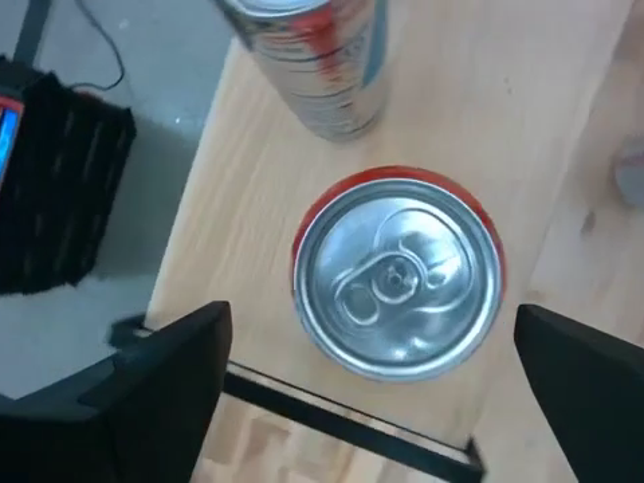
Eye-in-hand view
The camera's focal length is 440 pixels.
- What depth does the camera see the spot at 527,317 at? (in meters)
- That's 0.099 meters.
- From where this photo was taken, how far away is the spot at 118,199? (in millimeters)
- 1291 millimeters.
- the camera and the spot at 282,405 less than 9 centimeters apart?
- no
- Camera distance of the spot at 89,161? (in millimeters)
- About 1131 millimeters from the camera.
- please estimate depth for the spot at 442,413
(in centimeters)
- Roughly 23.3 centimeters.
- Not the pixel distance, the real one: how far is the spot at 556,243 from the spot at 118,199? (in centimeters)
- Estimated: 123.1 centimeters.
